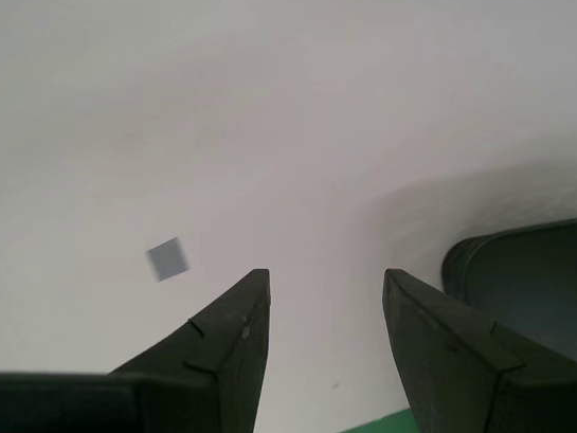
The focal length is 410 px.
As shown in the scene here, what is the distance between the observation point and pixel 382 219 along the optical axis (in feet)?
0.904

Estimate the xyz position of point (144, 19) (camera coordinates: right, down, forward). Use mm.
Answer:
(-112, -154, 318)

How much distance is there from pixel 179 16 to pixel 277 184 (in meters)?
0.154

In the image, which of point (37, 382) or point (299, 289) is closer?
point (37, 382)

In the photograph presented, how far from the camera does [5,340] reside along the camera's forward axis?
30.3 cm

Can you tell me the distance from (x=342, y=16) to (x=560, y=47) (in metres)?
0.144

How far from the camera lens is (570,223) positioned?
24.6cm

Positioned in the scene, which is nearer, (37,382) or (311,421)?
(37,382)

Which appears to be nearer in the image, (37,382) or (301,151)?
(37,382)

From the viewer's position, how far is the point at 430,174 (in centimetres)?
27.4

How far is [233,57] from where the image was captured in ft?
0.996

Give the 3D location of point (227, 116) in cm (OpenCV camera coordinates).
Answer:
(-4.5, -7.2, 29.9)

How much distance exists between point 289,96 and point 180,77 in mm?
85

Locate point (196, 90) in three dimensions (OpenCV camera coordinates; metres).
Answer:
(-0.068, -0.093, 0.305)

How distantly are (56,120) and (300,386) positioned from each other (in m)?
0.271

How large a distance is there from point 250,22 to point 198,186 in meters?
0.128

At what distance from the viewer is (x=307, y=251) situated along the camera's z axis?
11.05 inches

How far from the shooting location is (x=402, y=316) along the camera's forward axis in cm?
9.0

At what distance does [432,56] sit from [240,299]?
0.260 meters

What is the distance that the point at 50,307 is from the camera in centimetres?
30.2

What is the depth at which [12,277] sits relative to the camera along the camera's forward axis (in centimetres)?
30.8
